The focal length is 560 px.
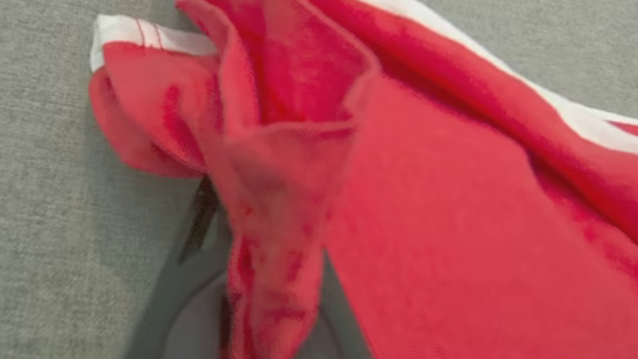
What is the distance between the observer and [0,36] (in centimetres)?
15.1

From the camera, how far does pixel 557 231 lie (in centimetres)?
17.8

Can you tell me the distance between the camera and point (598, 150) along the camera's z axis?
0.192 m

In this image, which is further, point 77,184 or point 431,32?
point 431,32

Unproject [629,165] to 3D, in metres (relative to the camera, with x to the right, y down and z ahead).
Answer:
(0.096, -0.005, 0.190)

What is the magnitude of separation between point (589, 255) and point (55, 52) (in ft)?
0.555

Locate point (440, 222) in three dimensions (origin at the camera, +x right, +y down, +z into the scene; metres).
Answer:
(0.034, 0.012, 0.167)

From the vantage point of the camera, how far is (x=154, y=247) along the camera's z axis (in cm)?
13.8

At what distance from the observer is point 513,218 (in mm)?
175

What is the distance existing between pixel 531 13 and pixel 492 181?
0.106 meters

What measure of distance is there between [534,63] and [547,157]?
5.5cm

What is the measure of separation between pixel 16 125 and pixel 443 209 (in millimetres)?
123

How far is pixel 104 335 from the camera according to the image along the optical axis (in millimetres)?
124

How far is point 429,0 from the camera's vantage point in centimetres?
22.7

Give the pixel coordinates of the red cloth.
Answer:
(270, 238)

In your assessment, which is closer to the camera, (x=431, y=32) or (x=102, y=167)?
(x=102, y=167)

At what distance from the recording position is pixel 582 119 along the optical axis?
20.3 cm
